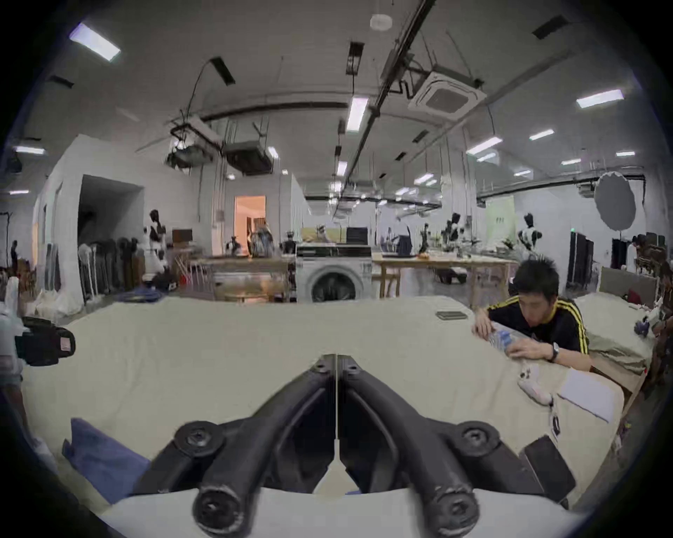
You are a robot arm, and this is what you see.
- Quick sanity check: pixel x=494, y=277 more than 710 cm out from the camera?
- No
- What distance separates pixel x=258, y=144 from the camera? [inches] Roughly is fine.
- Approx. 174 in
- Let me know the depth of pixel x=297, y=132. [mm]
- Approx. 6263 mm
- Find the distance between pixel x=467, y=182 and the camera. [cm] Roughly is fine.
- Approx. 551 cm
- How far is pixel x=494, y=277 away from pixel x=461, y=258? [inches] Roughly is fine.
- Approx. 129 in
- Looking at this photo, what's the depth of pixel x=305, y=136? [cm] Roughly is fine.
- Approx. 652 cm
